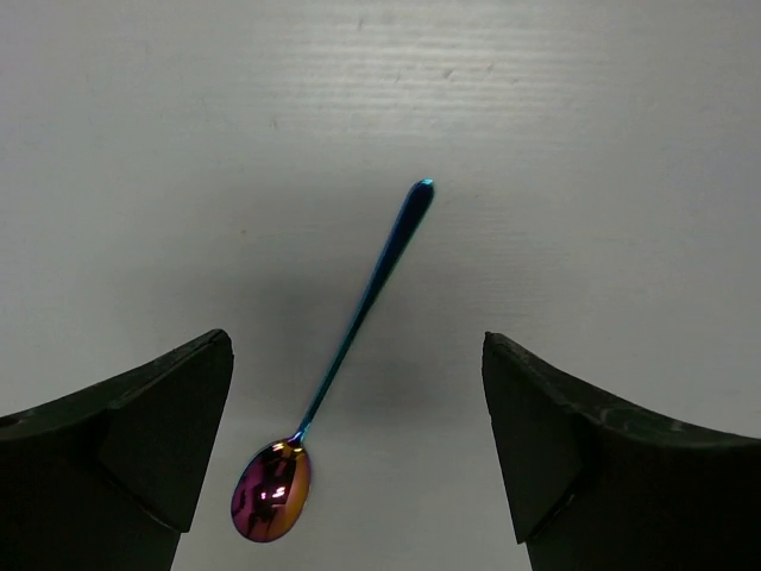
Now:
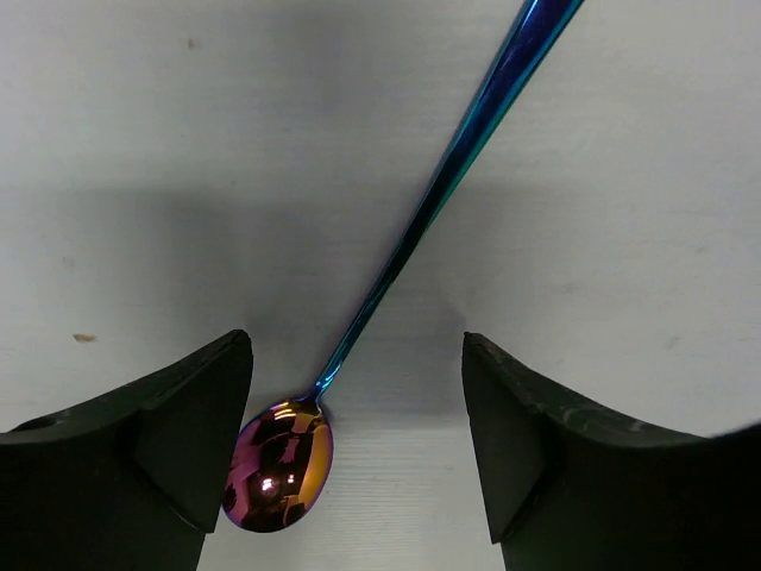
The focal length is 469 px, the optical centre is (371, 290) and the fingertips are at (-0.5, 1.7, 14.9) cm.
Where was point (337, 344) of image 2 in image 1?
[312, 395]
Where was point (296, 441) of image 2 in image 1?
[284, 464]
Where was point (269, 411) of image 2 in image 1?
[266, 448]
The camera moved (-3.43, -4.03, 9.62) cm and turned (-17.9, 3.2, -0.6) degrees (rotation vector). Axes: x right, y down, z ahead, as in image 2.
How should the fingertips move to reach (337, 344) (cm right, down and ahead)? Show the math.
In image 1: (312, 395)
Lens distortion: small
Without the rotation = (312, 395) rotated by (17.9, -3.2, 0.6) degrees = (286, 246)
Parallax in y = 246 - 344 = -98 px
Pixels from centre = 246 - 290 = -44 px
Depth = (focal length * move down - pixels from centre * move ahead) / parallax = (469 * (-4.03) - (-44) * 9.62) / (-98) = (-1890.07 - (-423.28)) / (-98) = -1466.79 / (-98) = 15.0 cm
Right of the camera = (x - centre x) * depth / focal length = (337 - 371) * 15.0 / 469 = -1.1 cm
Down from the camera = (y - centre y) * depth / focal length = (344 - 290) * 15.0 / 469 = 1.7 cm
From the fingertips = (right, down, depth) - fingertips = (-1.1, 1.7, 15.0) - (-0.5, 1.7, 14.9) = (-0.6, 0.0, 0.1) cm
If I closed now, would that point be between the fingertips? yes
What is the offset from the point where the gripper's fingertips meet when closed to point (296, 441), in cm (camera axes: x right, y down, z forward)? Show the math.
In image 1: (284, 464)
Lens distortion: small
Without the rotation = (284, 464) rotated by (17.9, -3.2, 0.6) degrees = (262, 310)
Parallax in y = 310 - 441 = -131 px
Pixels from centre = 310 - 290 = 20 px
Depth = (focal length * move down - pixels from centre * move ahead) / parallax = (469 * (-4.03) - 20 * 9.62) / (-131) = (-1890.07 - 192.4) / (-131) = -2082.47 / (-131) = 15.9 cm
Right of the camera = (x - centre x) * depth / focal length = (296 - 371) * 15.9 / 469 = -2.5 cm
Down from the camera = (y - centre y) * depth / focal length = (441 - 290) * 15.9 / 469 = 5.1 cm
From the fingertips = (right, down, depth) - fingertips = (-2.5, 5.1, 15.9) - (-0.5, 1.7, 14.9) = (-2.0, 3.4, 1.0) cm
If I closed now, would that point be between the fingertips? no
